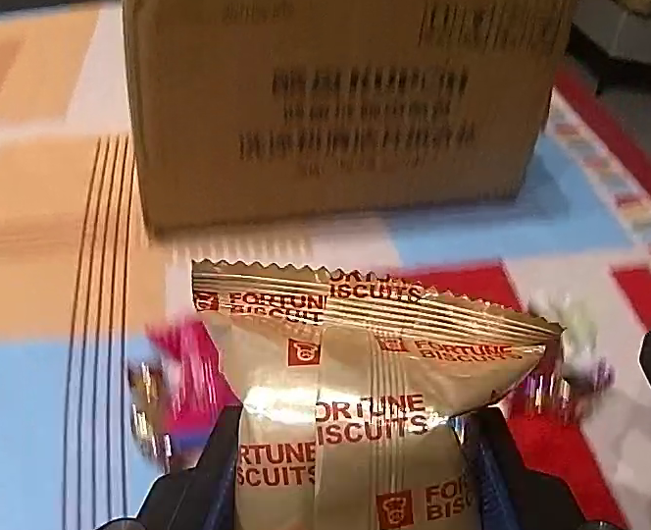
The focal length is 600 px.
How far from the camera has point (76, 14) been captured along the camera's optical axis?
1.804ft

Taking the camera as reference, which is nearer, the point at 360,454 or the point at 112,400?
the point at 360,454

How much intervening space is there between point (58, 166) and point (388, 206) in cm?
21.9

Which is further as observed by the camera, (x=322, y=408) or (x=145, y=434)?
(x=145, y=434)

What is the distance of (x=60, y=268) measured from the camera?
309 millimetres

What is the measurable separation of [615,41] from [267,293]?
2.356 metres

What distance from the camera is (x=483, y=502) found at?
0.096 metres

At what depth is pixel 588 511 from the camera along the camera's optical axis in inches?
9.21

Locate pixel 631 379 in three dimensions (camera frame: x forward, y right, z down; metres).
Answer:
(0.288, 0.163, 0.061)

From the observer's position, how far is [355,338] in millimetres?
103

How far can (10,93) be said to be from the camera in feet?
1.427

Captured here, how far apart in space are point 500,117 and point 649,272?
14.3 centimetres

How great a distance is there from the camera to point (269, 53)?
0.874 ft

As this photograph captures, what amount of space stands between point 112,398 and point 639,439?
0.254 m

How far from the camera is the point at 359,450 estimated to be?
9.0 centimetres

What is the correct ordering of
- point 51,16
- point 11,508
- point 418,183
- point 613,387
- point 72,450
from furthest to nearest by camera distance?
1. point 51,16
2. point 418,183
3. point 613,387
4. point 72,450
5. point 11,508

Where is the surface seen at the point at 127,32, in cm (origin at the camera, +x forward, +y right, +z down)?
(24.6, -8.9, -10.3)

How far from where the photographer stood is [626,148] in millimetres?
451

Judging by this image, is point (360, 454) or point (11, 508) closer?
point (360, 454)

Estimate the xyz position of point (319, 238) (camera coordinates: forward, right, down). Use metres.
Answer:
(0.344, -0.004, -0.015)

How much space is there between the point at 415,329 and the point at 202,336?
0.528 feet

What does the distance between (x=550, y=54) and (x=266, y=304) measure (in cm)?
26.8

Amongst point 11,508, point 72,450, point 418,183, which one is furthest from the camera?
point 418,183
